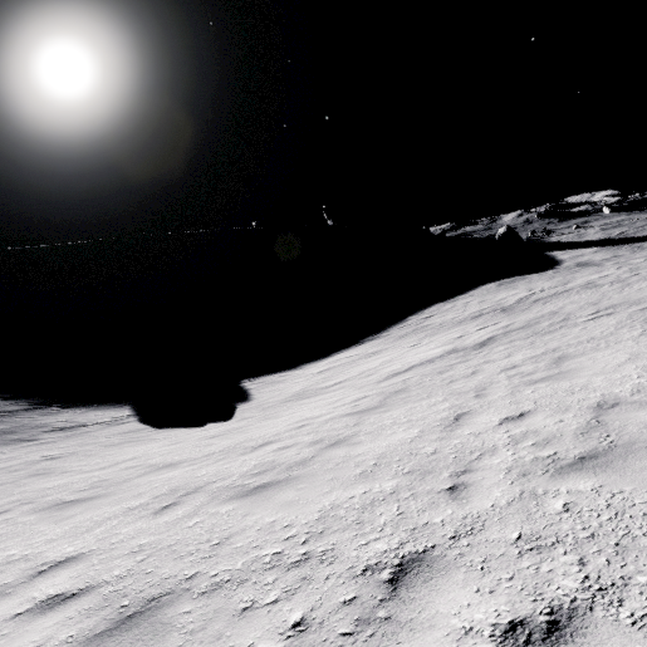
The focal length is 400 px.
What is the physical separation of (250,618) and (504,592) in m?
1.78

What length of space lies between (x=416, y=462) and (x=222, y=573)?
2634mm

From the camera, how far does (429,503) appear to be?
418 centimetres

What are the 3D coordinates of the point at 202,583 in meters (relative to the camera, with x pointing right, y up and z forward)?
(-1.03, -2.24, 3.74)

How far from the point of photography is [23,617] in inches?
155

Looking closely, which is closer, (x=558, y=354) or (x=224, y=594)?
(x=224, y=594)

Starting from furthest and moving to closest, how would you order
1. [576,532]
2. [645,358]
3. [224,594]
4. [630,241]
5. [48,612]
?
1. [630,241]
2. [645,358]
3. [48,612]
4. [224,594]
5. [576,532]

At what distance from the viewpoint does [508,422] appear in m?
5.92

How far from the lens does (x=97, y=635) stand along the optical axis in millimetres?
3353

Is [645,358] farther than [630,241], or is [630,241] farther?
[630,241]

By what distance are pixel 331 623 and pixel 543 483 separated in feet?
7.83

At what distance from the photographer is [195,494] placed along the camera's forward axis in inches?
251

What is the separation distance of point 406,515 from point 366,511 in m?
0.48

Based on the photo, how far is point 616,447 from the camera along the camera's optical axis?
13.6ft

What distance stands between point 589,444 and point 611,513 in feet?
4.73

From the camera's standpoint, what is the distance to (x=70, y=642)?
3342 millimetres

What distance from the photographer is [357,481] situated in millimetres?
5230

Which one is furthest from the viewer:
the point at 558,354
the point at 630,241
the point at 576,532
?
the point at 630,241

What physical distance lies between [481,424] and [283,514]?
3.31m

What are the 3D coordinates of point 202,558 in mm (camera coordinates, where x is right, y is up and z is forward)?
(-1168, -2299, 4235)

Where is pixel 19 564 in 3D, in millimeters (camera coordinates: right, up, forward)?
(-3625, -2871, 5301)

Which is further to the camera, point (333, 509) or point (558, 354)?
point (558, 354)

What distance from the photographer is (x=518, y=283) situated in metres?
32.5
